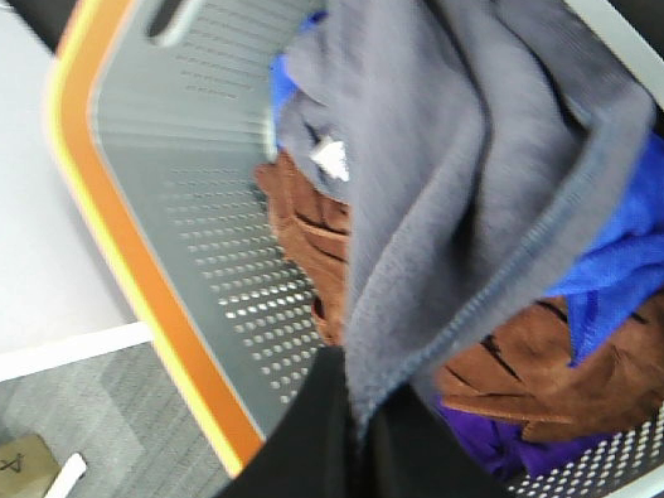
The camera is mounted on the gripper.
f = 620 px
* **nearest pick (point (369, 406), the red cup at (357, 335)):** no red cup in view
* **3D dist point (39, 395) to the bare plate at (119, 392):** not found
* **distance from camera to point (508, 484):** 389 mm
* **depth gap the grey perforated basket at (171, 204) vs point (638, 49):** 200 mm
